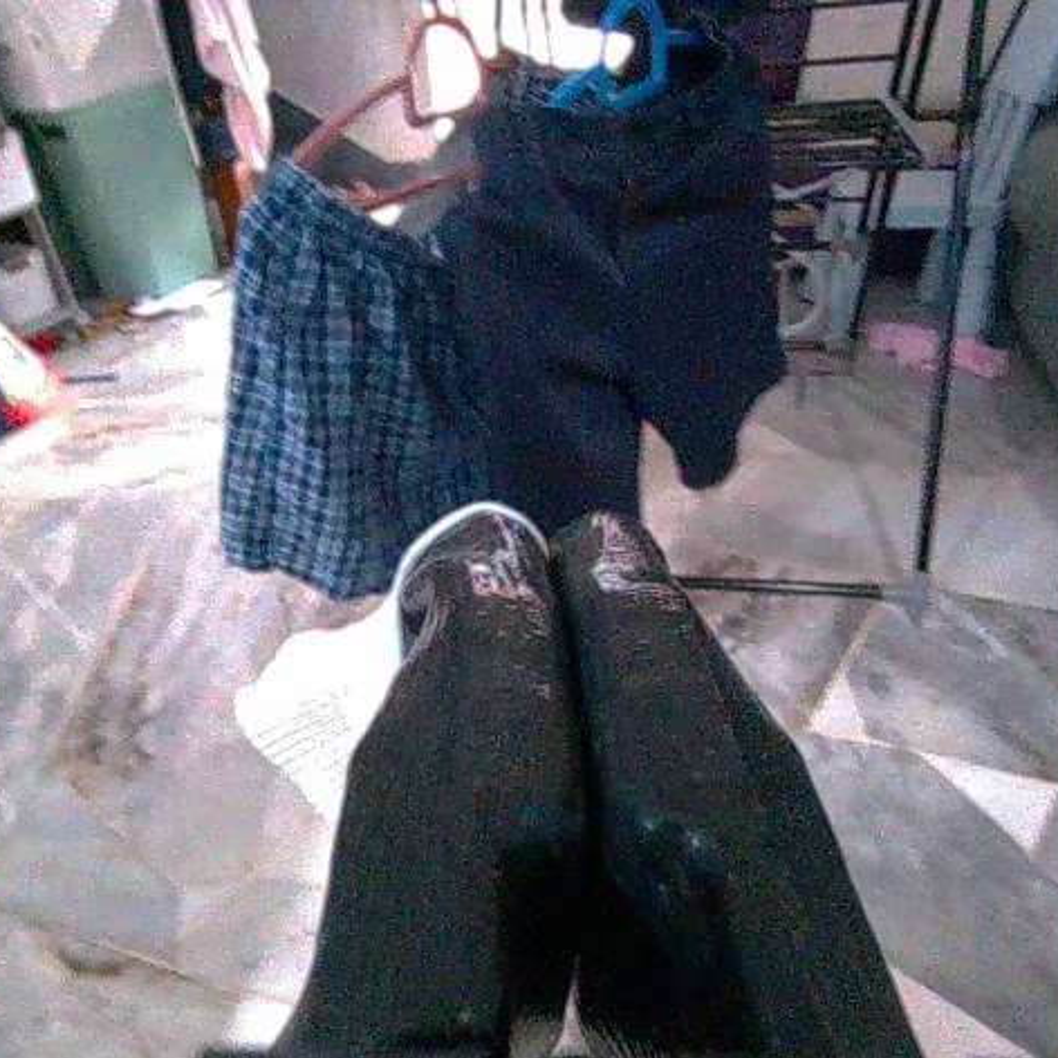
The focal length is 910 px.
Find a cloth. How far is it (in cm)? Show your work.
Pixel: (346, 458)
Edges: (231, 374), (461, 389)
Span in the image = sqrt((461 - 231)^2 + (389 - 374)^2) = 230 px
True span ≈ 15.8 cm
Depth = focal length * true span / span in the image = 910 * 15.8 / 230 = 62.5 cm
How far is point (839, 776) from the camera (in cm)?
97.0
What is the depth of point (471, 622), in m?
0.070
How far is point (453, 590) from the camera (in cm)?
7.5
